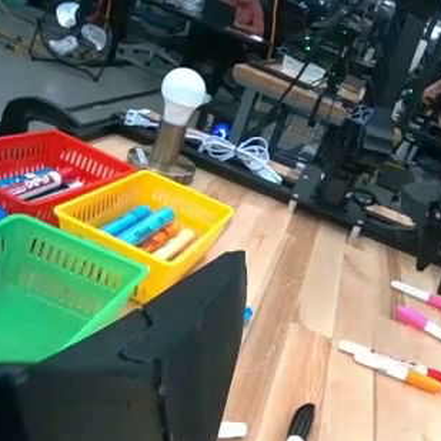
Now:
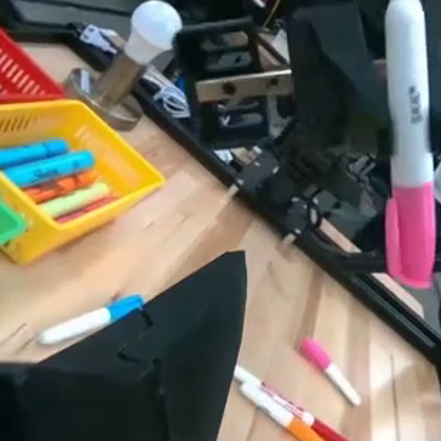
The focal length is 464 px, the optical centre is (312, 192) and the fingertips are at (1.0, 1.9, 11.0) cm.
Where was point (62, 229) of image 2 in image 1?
[173, 265]
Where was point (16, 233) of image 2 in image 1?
[141, 278]
